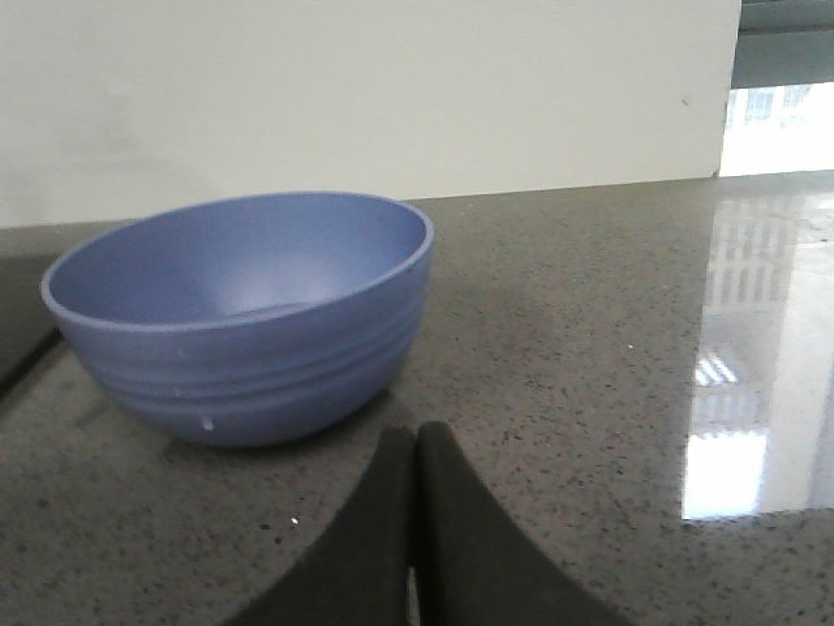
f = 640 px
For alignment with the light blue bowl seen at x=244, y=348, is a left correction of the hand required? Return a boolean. True
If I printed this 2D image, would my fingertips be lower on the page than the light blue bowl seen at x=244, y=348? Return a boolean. True
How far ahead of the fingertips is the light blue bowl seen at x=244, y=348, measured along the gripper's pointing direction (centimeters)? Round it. 8
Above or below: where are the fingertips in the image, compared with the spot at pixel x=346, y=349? Below
